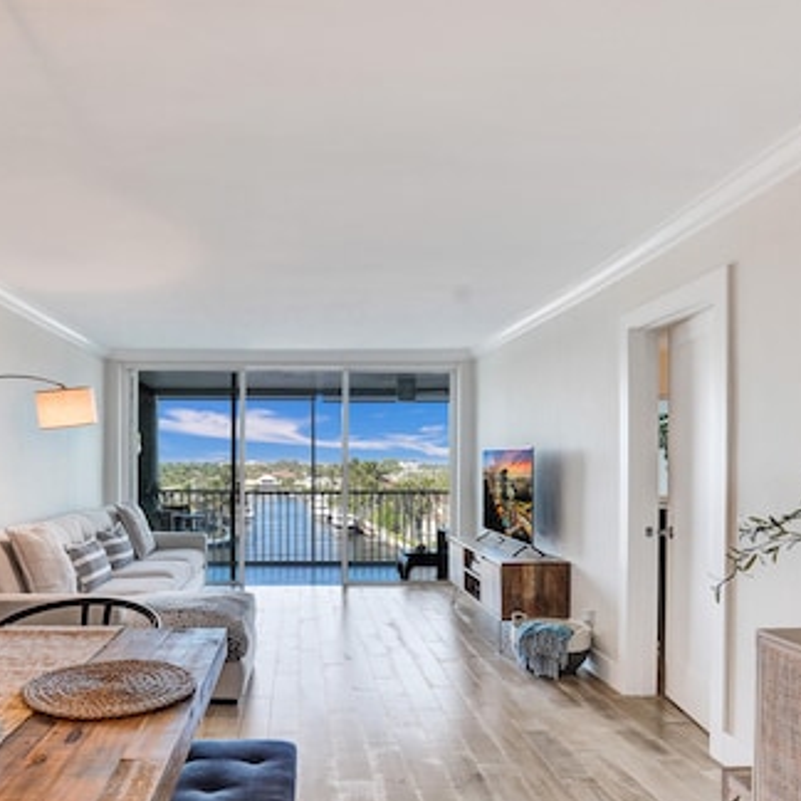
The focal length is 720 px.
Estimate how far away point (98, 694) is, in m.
1.506
